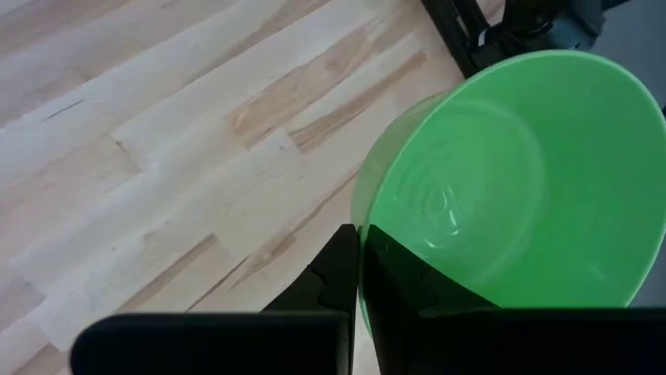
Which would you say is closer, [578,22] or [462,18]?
[578,22]

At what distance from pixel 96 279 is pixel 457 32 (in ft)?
1.705

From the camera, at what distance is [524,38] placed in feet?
1.322

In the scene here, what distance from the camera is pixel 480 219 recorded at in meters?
0.159

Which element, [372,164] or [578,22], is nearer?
[372,164]

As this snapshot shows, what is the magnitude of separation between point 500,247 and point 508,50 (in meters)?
0.382

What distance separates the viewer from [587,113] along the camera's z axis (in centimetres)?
13.0

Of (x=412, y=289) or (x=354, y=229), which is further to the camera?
(x=354, y=229)

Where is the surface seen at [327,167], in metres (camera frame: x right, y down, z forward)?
(-0.007, -0.024, 0.406)

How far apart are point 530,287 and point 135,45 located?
373mm

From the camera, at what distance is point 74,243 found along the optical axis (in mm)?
299

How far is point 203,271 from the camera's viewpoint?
345 millimetres

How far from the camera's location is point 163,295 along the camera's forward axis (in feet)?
1.079

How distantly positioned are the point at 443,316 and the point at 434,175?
0.107 m

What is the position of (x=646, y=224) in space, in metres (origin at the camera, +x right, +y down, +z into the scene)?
(0.123, 0.015, 0.133)

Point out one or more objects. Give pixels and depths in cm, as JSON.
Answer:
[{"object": "bowl", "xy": [475, 193], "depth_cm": 15.6}]

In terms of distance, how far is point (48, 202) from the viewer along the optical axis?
292 millimetres

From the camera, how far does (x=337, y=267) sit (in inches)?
2.96
